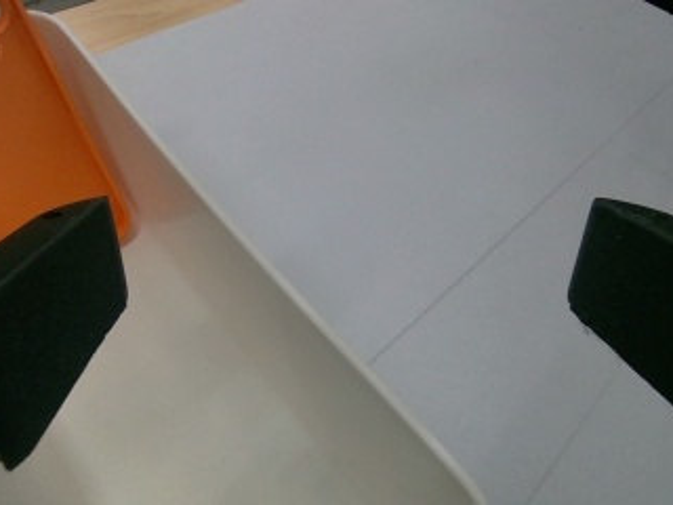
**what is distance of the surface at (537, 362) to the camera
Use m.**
About 0.246 metres.

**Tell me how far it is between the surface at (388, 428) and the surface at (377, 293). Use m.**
Looks like 0.122 metres.

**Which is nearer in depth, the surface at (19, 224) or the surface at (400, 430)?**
The surface at (400, 430), it seems.

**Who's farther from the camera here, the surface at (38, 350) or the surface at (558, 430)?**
The surface at (558, 430) is further.

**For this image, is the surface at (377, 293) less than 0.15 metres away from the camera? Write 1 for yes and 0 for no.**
0

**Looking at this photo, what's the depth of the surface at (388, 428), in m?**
It's 0.135 metres away.

